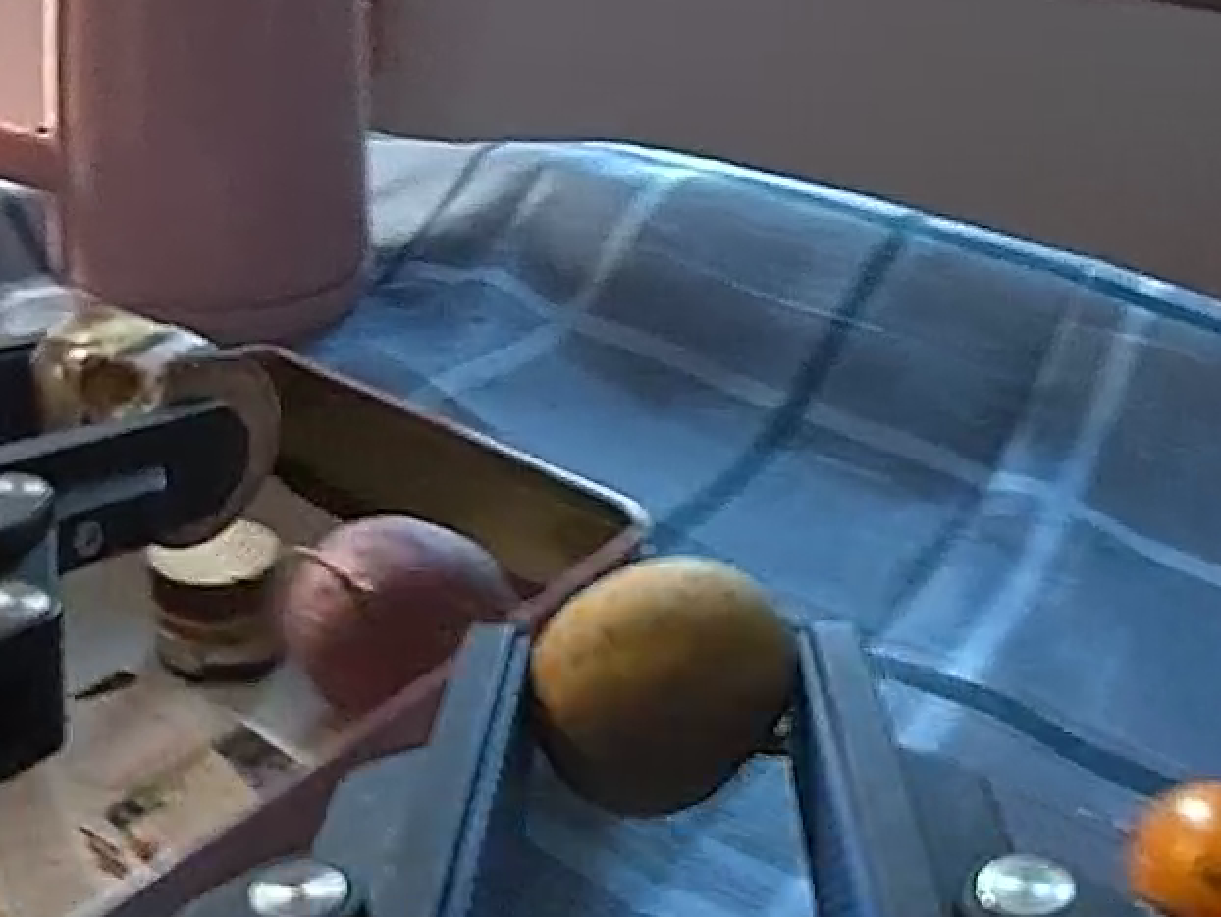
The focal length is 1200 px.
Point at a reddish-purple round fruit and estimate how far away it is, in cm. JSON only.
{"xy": [393, 605], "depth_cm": 24.8}
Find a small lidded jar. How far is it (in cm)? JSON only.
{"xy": [211, 576], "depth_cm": 26.8}
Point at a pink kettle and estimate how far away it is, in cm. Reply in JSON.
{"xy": [187, 36], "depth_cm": 42.2}
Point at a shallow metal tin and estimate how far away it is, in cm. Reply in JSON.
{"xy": [472, 478], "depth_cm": 32.0}
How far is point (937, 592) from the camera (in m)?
0.34
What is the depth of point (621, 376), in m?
0.45
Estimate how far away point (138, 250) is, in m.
0.45
